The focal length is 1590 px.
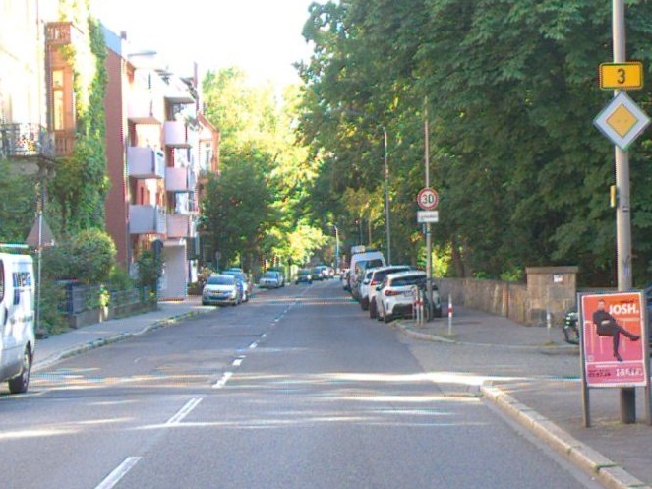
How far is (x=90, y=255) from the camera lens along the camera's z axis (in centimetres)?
5132

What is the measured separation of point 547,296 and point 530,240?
9.25 metres

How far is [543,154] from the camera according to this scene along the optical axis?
4350 cm

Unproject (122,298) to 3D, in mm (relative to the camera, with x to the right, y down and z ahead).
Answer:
(-7495, 1912, 58563)

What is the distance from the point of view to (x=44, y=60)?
5697 cm

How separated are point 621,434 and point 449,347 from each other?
18.8 metres

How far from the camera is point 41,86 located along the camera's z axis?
5693 cm

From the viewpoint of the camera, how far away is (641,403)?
686 inches

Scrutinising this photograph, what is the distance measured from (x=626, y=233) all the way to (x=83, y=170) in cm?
2329

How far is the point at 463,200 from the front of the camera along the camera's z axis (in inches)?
2495

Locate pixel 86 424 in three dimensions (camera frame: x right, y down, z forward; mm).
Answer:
(-2556, 1829, 16968)

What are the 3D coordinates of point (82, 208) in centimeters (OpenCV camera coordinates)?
(-927, -130, 6051)

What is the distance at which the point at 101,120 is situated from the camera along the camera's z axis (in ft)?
229

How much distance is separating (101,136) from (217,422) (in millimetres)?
54443

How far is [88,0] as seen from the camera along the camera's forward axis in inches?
2603

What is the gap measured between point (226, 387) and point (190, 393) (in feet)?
4.24

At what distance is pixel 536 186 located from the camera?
4868cm

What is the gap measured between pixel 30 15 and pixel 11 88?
5210 millimetres
